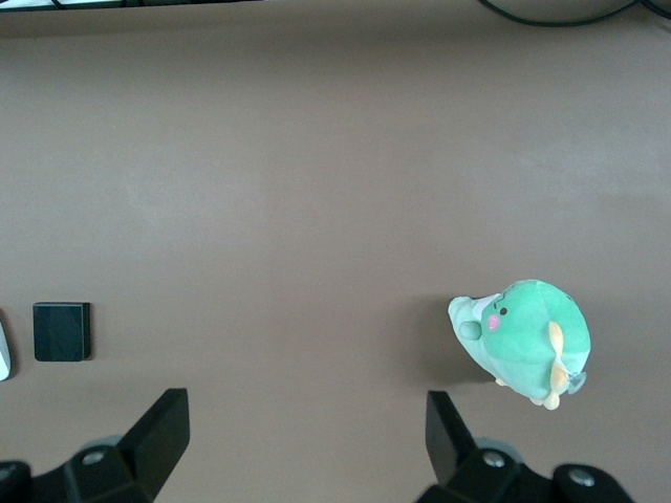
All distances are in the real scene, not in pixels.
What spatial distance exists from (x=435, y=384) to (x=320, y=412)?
0.563 feet

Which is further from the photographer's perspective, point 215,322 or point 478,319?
point 215,322

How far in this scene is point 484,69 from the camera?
0.56m

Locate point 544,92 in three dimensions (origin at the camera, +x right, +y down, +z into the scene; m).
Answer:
(0.289, -0.225, 0.563)

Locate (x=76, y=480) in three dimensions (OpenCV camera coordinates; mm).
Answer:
(-64, 55, 98)

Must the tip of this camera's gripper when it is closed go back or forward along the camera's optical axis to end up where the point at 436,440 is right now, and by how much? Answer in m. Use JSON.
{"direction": "back", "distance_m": 0.031}

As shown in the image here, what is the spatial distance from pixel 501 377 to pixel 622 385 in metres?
0.26

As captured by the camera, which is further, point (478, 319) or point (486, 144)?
point (486, 144)

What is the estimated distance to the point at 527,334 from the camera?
15.81 inches

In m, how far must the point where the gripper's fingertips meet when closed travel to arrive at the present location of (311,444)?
0.48

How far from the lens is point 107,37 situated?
573 mm

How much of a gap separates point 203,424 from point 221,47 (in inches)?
21.46

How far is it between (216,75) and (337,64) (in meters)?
0.17

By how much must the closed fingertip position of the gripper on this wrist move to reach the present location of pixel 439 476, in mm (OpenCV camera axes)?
(43, 12, -34)

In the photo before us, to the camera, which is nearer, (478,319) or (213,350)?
(478,319)

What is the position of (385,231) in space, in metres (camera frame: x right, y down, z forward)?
(0.067, -0.031, 0.575)

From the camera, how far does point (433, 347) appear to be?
0.58 metres

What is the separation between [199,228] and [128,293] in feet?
0.47

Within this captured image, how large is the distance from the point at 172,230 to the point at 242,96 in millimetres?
215

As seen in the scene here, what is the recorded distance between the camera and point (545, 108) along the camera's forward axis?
0.56m

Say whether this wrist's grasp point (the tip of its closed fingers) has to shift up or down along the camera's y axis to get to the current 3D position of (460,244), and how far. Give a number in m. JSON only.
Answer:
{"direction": "up", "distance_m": 0.072}

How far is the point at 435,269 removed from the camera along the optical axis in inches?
22.68

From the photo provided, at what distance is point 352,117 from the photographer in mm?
570

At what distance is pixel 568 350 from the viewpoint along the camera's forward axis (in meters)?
0.39

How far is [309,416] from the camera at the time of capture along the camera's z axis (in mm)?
588
